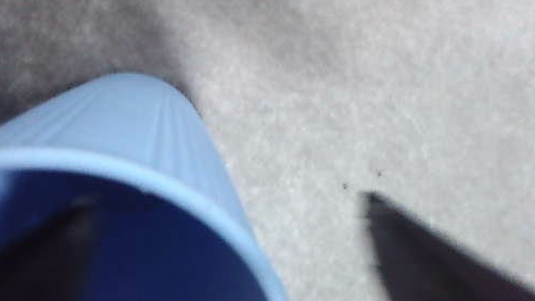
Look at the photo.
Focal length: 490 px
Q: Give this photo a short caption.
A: Blue cup at a robot gripper
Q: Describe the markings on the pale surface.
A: The pale surface is mottled grey with a couple of tiny dark specks.
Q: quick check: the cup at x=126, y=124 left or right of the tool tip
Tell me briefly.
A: Looks like left.
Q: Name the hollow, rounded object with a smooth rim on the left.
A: A light blue cup
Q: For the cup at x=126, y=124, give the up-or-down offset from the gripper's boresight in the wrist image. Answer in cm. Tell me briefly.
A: Should be 3.2cm up.
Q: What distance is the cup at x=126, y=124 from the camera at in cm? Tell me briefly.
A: Close to 9.4cm.
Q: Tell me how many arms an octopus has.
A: An octopus has eight arms.
